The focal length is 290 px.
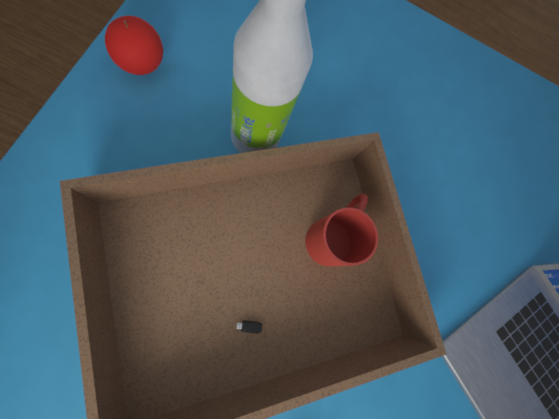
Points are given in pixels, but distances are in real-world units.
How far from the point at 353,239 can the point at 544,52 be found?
2.508 meters

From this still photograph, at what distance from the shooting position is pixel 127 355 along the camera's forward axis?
36.4cm

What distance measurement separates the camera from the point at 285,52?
247 millimetres

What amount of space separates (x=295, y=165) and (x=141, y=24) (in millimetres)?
281

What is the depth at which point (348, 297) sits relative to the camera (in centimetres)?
42.9

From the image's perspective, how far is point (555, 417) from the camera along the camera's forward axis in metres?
0.437

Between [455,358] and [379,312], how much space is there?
0.422 feet

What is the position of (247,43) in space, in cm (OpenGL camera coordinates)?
(-2.7, 14.3, -25.2)

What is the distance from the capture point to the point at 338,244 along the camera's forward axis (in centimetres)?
43.8

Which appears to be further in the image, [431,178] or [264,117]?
[431,178]

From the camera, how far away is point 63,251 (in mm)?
378

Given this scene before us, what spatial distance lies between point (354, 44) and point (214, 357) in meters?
0.555

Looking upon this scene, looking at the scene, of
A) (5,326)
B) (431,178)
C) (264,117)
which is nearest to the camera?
(264,117)

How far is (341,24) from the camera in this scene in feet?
1.737

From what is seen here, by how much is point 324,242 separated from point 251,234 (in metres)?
0.118

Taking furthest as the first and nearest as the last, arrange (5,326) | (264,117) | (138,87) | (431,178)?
(431,178)
(138,87)
(5,326)
(264,117)

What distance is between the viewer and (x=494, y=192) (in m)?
0.515

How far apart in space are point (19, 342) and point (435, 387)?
0.554 m

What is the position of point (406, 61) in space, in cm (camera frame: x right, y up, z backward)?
(23.4, 27.3, -53.9)

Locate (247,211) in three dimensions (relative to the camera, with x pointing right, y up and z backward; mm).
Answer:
(-47, -3, -428)

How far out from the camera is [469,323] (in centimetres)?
44.4

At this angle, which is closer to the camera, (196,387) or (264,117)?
(264,117)
